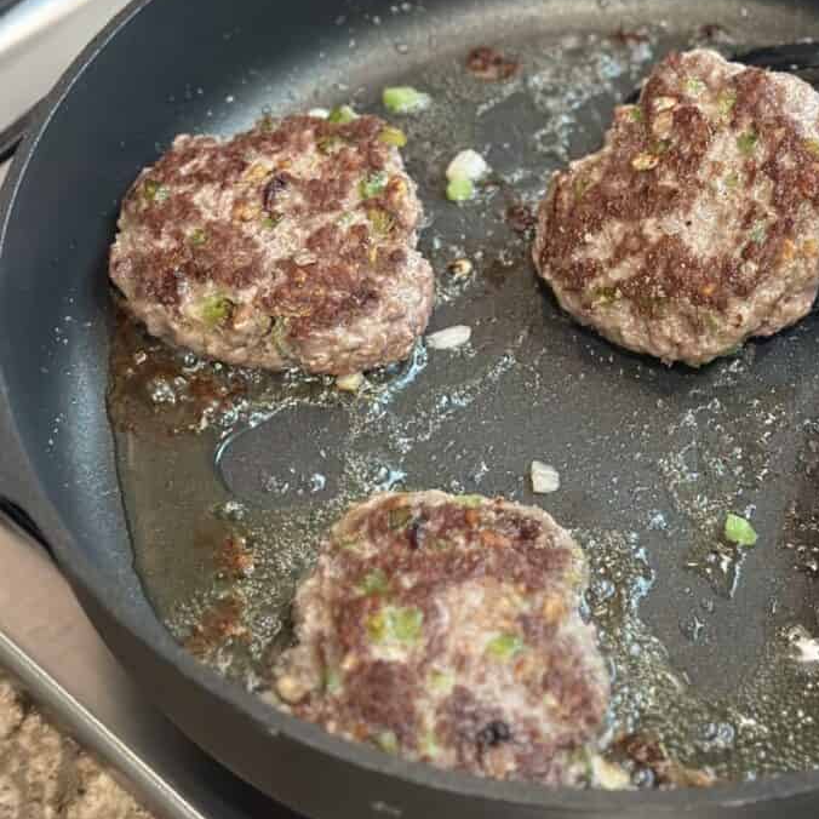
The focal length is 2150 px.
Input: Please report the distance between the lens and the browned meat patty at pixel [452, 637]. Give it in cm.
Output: 54.2 centimetres
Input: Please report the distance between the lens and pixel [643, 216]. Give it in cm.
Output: 62.8 centimetres
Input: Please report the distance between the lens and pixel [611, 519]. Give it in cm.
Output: 60.4 centimetres
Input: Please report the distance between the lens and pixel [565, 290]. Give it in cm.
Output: 63.2 centimetres
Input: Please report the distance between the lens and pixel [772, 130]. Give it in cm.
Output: 62.7 centimetres
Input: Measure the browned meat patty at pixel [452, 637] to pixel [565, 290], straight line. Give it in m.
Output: 0.128 metres
